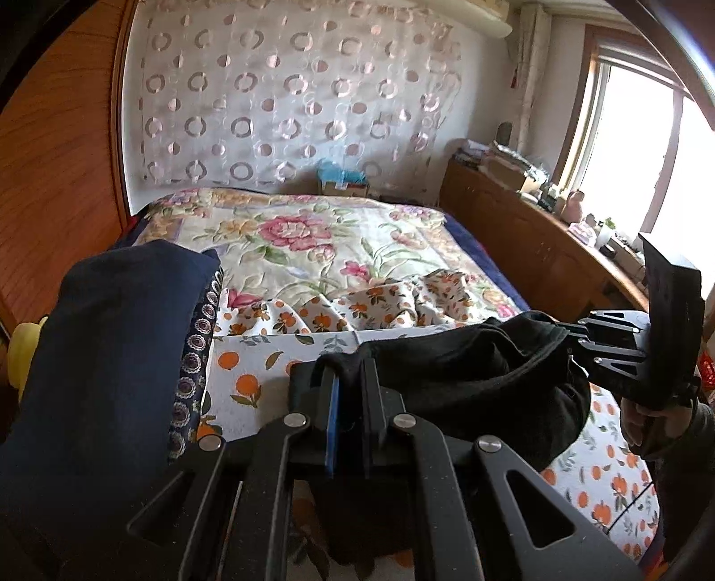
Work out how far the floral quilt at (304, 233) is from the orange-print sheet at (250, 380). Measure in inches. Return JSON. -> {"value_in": 29.9}
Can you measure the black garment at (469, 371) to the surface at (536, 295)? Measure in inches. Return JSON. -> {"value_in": 57.7}
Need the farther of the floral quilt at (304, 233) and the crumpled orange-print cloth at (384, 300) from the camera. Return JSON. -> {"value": "floral quilt"}
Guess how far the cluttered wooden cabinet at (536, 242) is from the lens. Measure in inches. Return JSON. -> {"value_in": 49.2}
